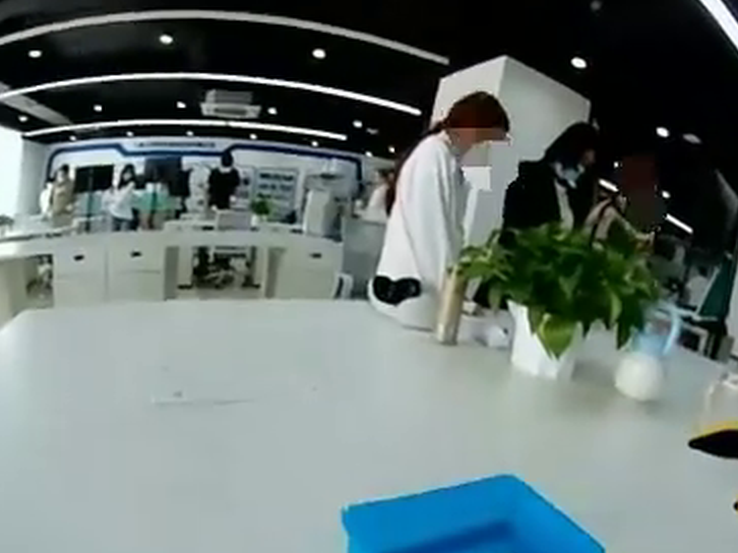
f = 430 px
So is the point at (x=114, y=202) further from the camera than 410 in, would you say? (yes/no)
No
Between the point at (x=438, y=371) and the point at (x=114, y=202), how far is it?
198.1 in
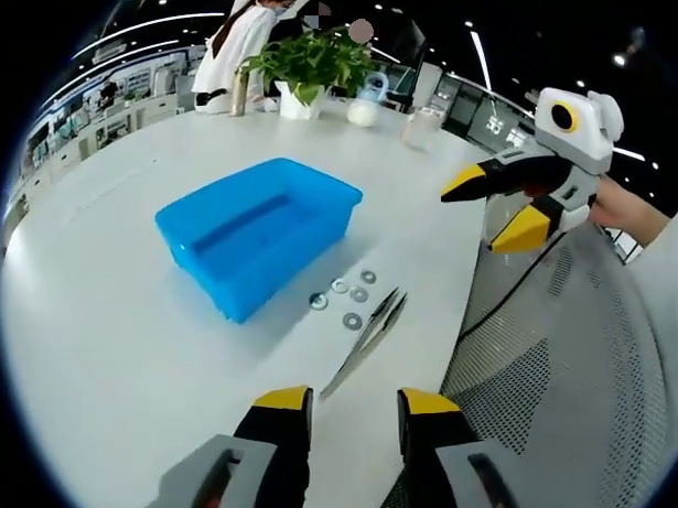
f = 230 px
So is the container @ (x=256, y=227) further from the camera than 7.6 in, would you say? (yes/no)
Yes
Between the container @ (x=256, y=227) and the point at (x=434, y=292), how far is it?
8.1 in
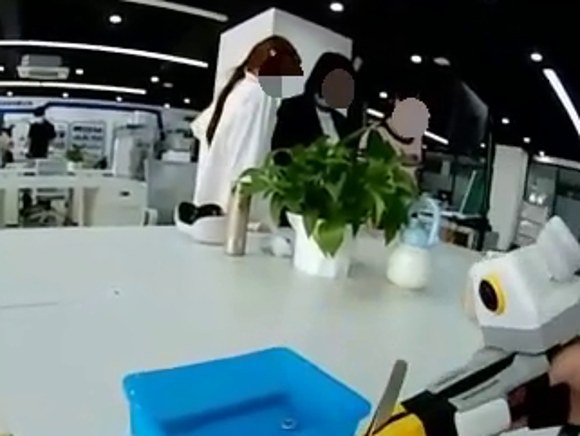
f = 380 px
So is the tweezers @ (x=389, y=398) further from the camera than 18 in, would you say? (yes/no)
No
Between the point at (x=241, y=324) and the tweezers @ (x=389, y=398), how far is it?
13.4 in
